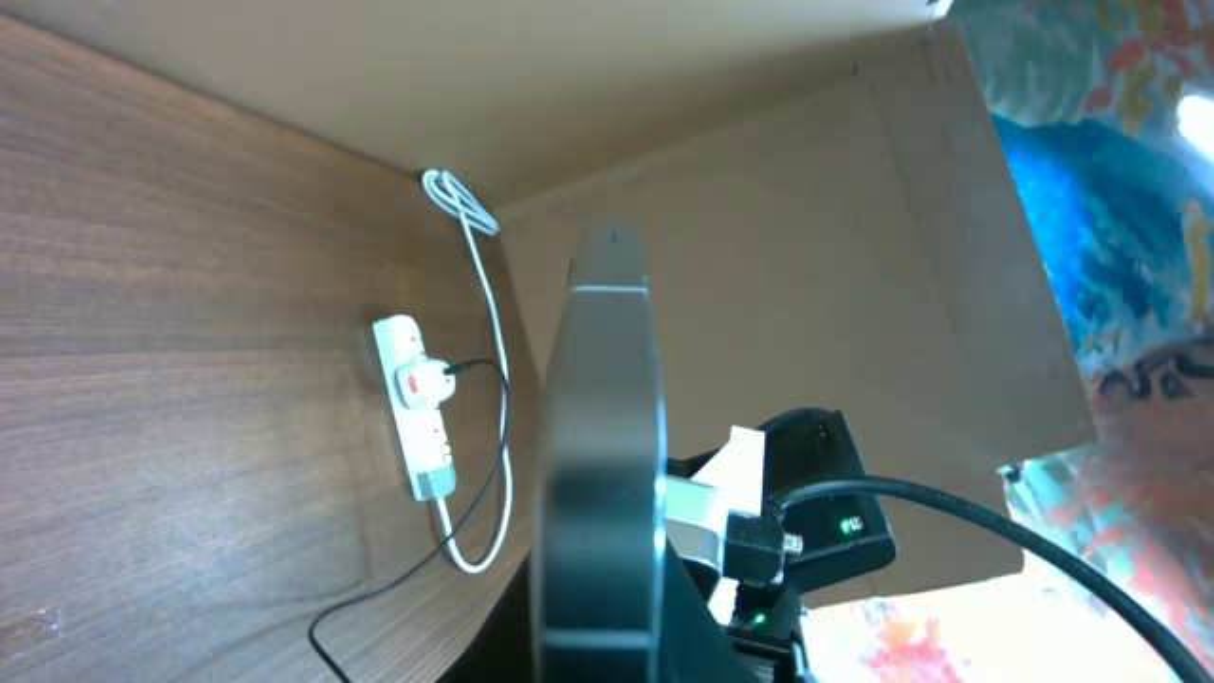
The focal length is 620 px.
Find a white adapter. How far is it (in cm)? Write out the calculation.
Location: (420, 382)
Opposite edges: (404, 315), (446, 494)
Apparent size = √((446 - 404)² + (494 - 315)²) = 184 px
True size ≈ 20.4 cm
Distance = focal length × true size / apparent size = 620 × 20.4 / 184 = 68.7 cm
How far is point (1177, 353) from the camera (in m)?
1.948
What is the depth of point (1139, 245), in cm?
196.5
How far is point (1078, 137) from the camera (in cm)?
200.8
